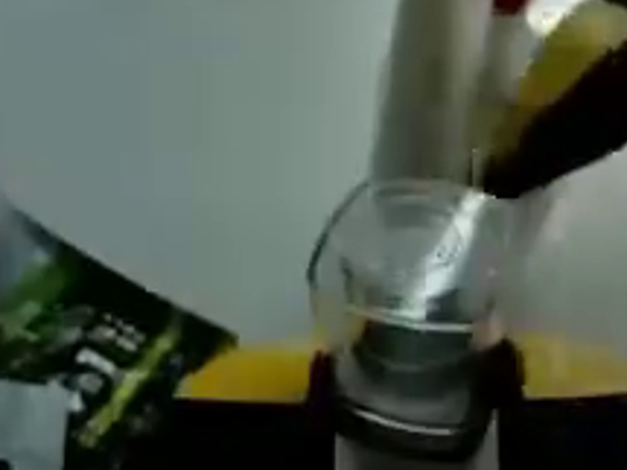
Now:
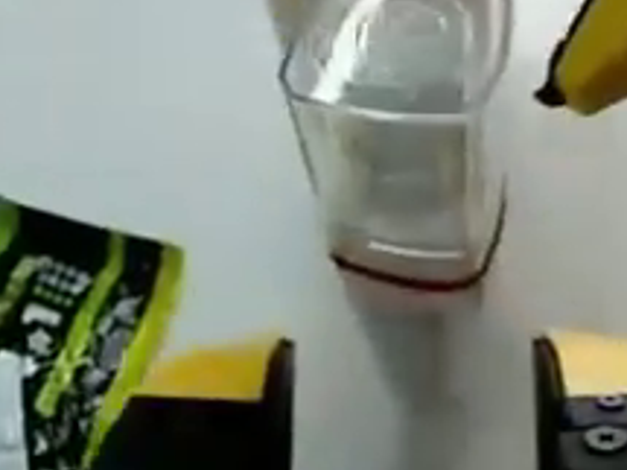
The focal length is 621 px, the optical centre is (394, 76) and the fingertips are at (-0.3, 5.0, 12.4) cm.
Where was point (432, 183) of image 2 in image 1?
[433, 374]
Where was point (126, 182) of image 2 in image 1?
[187, 255]
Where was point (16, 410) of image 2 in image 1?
[58, 437]
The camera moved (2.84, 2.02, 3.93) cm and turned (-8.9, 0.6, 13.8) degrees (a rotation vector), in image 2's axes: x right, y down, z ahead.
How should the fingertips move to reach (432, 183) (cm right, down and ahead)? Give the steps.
Match in image 1: (433, 374)
Lens distortion: too large to triangulate
Estimated depth ≈ 12.7 cm
Right of the camera = (x - centre x) × depth / focal length = (432 - 394) × 12.7 / 621 = 0.8 cm
Down from the camera = (y - centre y) × depth / focal length = (183 - 76) × 12.7 / 621 = 2.2 cm
Offset = (right, down, depth) - fingertips = (0.8, 2.2, 12.7) - (-0.3, 5.0, 12.4) = (1.1, -2.8, 0.3) cm
If I closed now, would that point be between the fingertips? no
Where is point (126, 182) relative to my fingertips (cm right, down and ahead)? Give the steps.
Match in image 1: (187, 255)
Lens distortion: too large to triangulate
Estimated depth ≈ 21.4 cm
Right of the camera ≈ -10.0 cm
Down from the camera ≈ 3.9 cm
Offset = (right, down, depth) - fingertips = (-10.0, 3.9, 21.4) - (-0.3, 5.0, 12.4) = (-9.7, -1.1, 9.0) cm
If I closed now, would that point be between the fingertips? no
